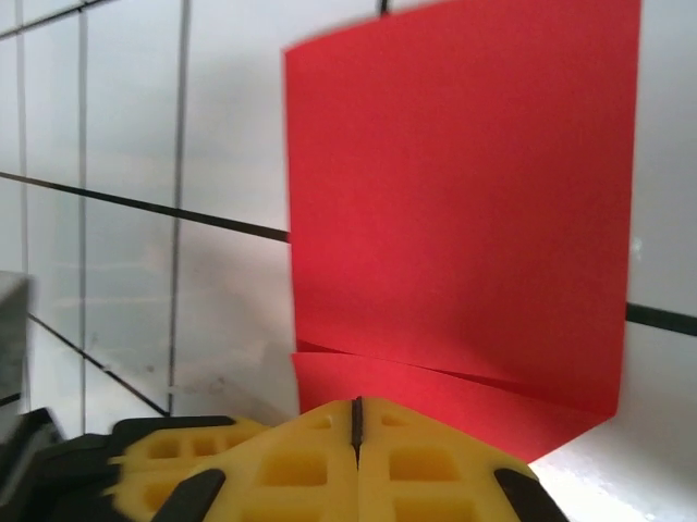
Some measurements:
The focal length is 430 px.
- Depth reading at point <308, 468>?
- The camera is 7.1 centimetres from point <308, 468>.
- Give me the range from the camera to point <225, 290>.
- The depth is 17.5 centimetres.
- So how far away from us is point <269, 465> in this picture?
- About 6.9 centimetres.
